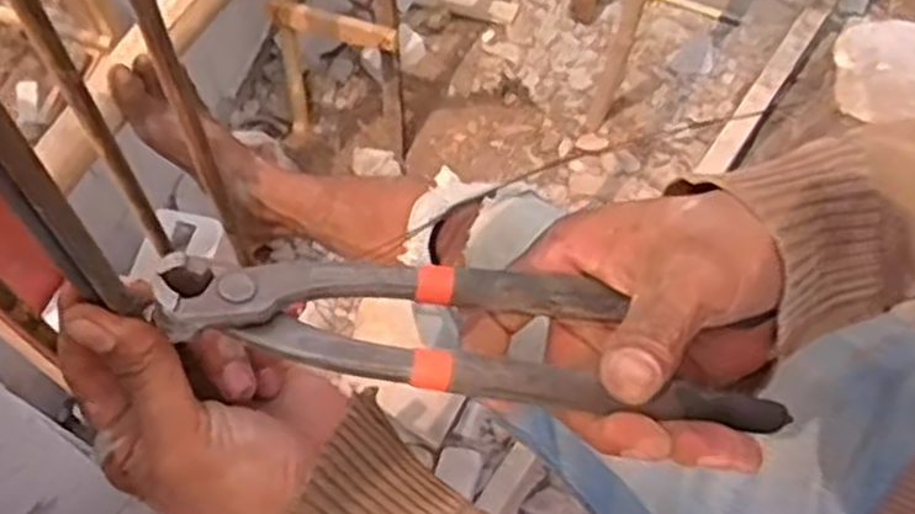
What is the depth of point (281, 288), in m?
0.320
